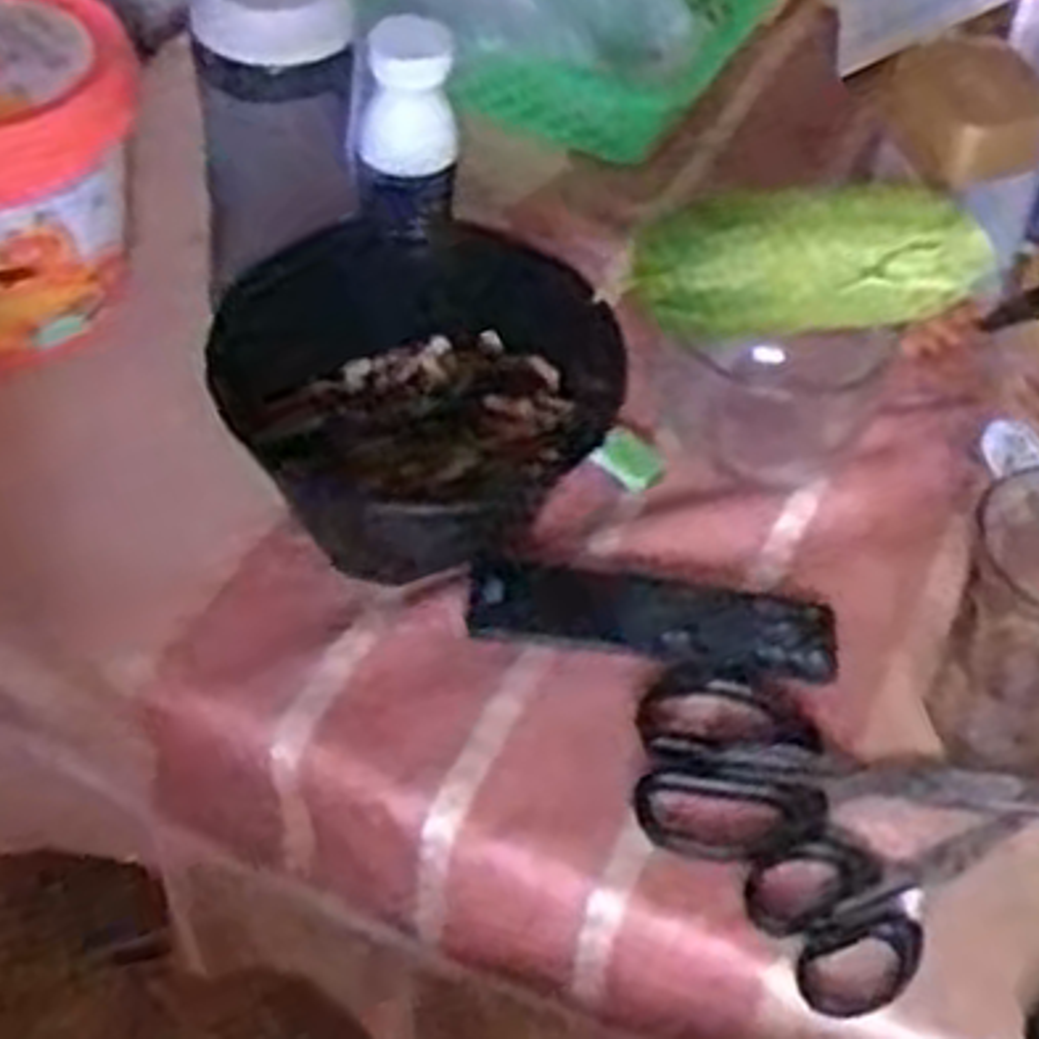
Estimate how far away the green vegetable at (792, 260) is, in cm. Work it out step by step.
Edge pixels: (629, 276), (995, 251)
Actual span ≈ 15.2 cm
Span in pixels = √((995 − 629)² + (276 − 251)²) = 367 px
Focal length ≈ 1800 px
Depth = focal length × actual span ÷ span in pixels = 1800 × 15.2 ÷ 367 = 74.6 cm
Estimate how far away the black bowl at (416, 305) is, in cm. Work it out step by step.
Edge pixels: (205, 379), (628, 379)
Actual span ≈ 18.2 cm
Span in pixels = 628 − 205 = 423 px
Depth = focal length × actual span ÷ span in pixels = 1800 × 18.2 ÷ 423 = 77.4 cm
